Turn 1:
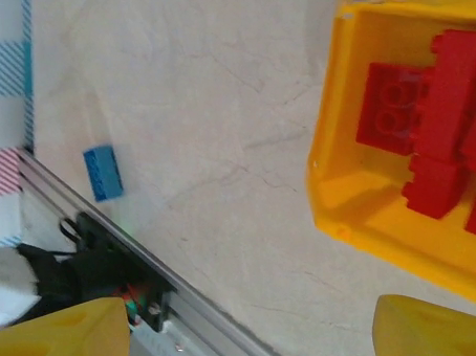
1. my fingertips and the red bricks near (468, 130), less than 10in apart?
yes
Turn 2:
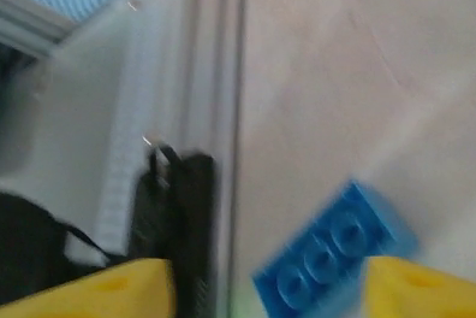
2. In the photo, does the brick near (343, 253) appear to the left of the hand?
no
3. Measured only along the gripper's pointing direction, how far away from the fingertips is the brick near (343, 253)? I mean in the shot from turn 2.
2.7in
